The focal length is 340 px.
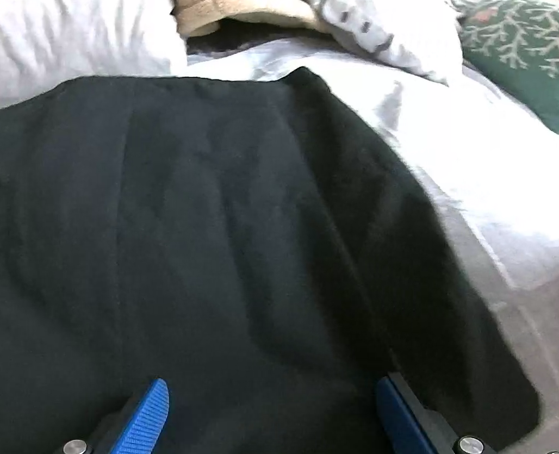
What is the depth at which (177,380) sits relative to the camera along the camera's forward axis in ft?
0.374

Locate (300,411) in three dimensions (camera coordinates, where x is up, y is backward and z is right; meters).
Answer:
(-0.067, -0.110, 0.008)

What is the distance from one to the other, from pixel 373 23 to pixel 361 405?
17.23 inches

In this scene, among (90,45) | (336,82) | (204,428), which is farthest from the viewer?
(336,82)

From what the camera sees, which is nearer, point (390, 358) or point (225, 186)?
point (390, 358)

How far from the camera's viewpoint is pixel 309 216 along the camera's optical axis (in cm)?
17.0

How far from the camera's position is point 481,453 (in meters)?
0.058

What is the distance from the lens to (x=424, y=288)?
13.5 cm

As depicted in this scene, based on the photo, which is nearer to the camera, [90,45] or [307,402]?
[307,402]

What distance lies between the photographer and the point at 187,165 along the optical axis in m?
0.189

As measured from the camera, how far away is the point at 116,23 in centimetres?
28.6

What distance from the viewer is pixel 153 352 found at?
0.120 meters

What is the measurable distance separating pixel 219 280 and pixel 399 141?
20.8cm

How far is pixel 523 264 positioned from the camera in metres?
0.166

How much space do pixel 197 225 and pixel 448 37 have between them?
1.543ft

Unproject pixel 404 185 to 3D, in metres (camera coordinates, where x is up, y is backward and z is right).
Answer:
(0.024, -0.174, 0.068)

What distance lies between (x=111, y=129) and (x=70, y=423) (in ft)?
0.587

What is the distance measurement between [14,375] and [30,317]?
0.094 ft

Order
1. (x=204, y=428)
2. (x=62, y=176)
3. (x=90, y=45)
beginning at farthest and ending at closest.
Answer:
(x=90, y=45) → (x=62, y=176) → (x=204, y=428)

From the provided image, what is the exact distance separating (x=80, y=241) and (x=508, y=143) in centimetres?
40.0

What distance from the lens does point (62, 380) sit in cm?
10.5

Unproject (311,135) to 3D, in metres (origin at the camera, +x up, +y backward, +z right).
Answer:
(0.061, -0.217, 0.021)

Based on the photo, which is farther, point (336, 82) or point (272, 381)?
point (336, 82)
